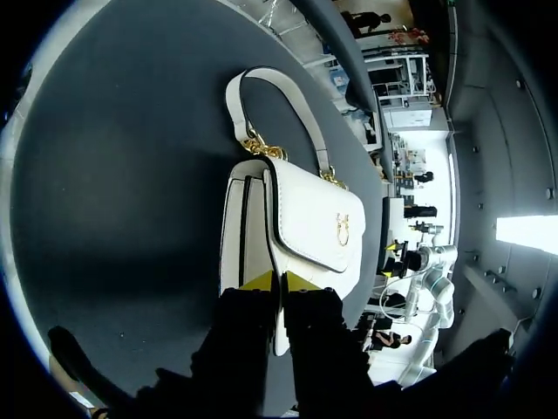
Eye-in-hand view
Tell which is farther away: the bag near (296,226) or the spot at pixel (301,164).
The spot at pixel (301,164)
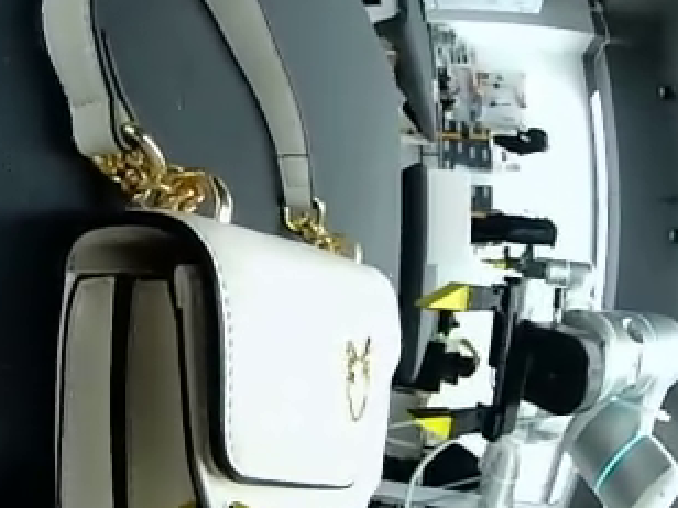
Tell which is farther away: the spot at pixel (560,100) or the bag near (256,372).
The spot at pixel (560,100)
